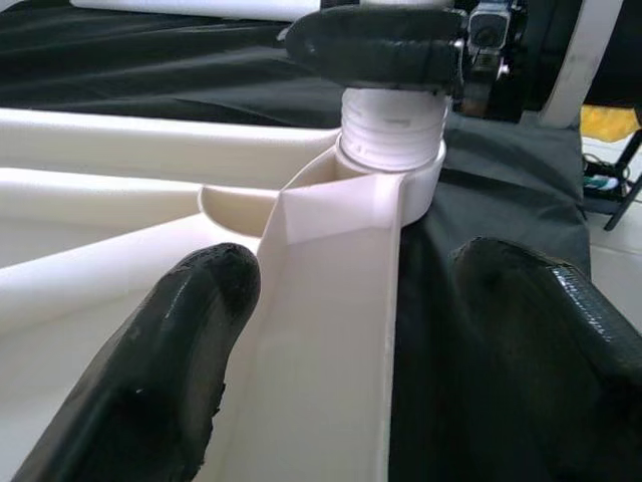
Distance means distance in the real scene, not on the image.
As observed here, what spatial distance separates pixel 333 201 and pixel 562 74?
0.110 m

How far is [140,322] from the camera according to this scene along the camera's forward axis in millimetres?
65

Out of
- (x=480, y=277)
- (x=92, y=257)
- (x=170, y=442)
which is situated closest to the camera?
(x=170, y=442)

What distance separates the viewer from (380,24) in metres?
0.134

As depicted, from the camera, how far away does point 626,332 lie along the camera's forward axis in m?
0.061

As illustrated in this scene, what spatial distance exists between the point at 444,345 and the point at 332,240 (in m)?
0.075

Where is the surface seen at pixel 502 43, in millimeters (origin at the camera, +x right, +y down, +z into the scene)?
(55, -62, 127)

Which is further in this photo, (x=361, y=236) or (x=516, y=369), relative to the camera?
(x=361, y=236)

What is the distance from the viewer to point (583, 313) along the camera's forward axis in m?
0.064

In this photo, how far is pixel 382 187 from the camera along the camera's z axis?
0.204 metres

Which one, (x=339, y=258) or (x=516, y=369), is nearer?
(x=516, y=369)

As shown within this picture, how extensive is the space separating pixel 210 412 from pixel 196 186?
154 millimetres

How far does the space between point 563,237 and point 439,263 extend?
0.248 feet

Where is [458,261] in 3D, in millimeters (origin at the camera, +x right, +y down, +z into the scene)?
(34, 5, 103)

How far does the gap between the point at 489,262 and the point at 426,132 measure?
4.63 inches

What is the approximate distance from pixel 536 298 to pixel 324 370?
0.106 m

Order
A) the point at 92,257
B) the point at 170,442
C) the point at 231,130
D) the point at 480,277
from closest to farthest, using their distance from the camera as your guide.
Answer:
the point at 170,442 < the point at 480,277 < the point at 92,257 < the point at 231,130

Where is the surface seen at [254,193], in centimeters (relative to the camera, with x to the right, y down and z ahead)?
(-3.6, -2.5, 20.8)

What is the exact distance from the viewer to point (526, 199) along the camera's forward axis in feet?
0.853

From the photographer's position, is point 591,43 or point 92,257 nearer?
point 591,43

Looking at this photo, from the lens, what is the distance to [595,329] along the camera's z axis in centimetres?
6.1

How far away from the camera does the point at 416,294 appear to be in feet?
0.680

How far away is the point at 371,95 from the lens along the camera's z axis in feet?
0.588
